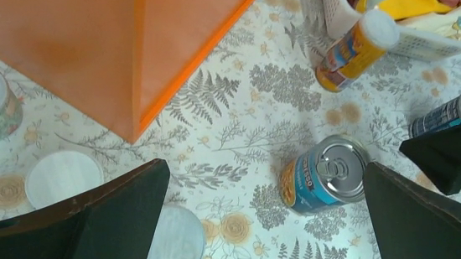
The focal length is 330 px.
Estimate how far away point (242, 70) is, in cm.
52.4
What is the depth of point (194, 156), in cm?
44.3
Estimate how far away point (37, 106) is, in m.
0.394
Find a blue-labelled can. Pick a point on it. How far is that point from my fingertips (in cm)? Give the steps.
Where the fingertips would meet: pixel (261, 170), depth ~ 14.9 cm
Blue-labelled can: pixel (323, 179), depth ~ 37.6 cm
Ahead = object depth - fingertip depth = 37.6 - 14.9 = 22.7 cm
Right of the fingertips ~ 6.5 cm
Down from the fingertips ~ 3.9 cm
Distance = sqrt(ahead**2 + right**2 + down**2) = sqrt(22.7**2 + 6.5**2 + 3.9**2) = 23.9 cm
